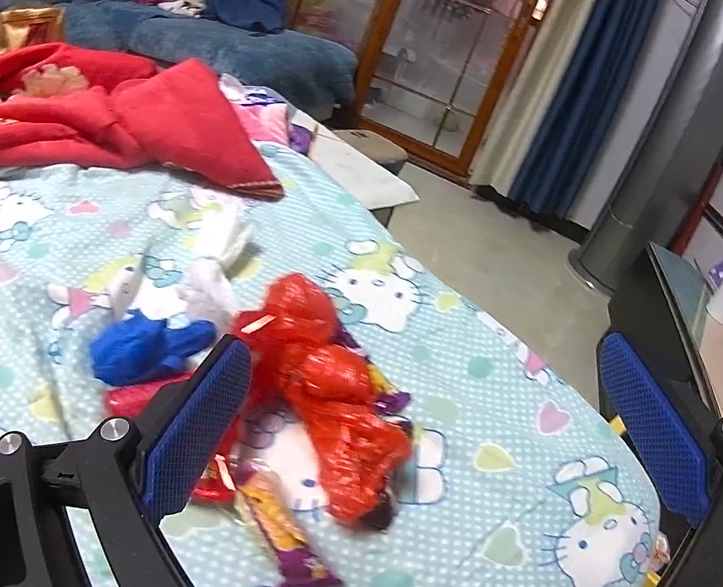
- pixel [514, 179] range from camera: 76.8 in.
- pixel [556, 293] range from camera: 64.8 in.
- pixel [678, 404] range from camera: 2.7 in.
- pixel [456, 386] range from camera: 12.6 in.
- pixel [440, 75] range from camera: 86.5 in.
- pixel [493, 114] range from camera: 82.4 in.
